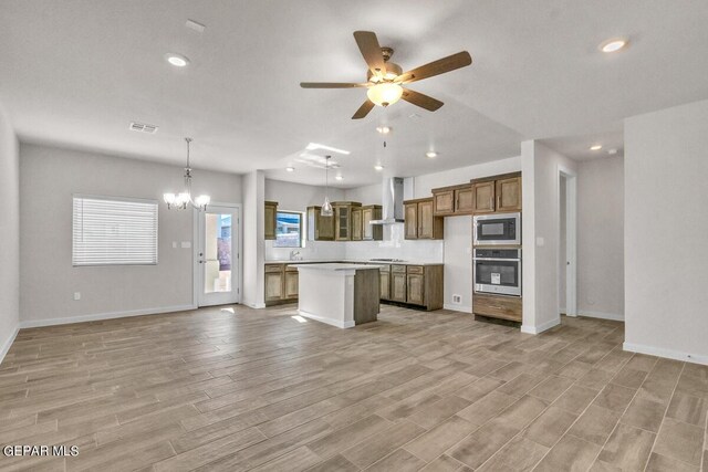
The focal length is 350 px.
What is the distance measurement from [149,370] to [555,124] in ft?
18.0

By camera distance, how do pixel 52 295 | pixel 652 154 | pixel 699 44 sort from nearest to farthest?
pixel 699 44 < pixel 652 154 < pixel 52 295

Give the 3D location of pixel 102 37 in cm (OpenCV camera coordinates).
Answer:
(-189, -150, 260)

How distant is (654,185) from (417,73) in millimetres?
3441

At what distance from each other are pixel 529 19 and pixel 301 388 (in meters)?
3.40

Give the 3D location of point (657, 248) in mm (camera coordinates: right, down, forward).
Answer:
(3500, 140, 3986)

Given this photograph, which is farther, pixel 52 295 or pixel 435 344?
pixel 52 295

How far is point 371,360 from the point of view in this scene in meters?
3.87

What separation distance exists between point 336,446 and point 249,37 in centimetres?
294

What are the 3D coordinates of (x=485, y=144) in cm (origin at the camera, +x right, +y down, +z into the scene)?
(201, -141, 530)

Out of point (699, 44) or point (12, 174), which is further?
point (12, 174)

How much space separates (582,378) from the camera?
11.0 ft

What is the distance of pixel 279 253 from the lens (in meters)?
8.34

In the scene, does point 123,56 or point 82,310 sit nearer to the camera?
point 123,56

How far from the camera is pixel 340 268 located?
5594 millimetres

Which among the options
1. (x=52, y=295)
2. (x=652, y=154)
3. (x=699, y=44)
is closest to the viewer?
(x=699, y=44)

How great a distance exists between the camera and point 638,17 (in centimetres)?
232

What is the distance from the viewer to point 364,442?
2.27m

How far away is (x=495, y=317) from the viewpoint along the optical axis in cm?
568

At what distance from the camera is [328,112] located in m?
4.01

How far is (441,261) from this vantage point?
725 cm

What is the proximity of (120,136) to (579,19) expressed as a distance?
556cm

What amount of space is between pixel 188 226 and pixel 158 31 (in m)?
4.99
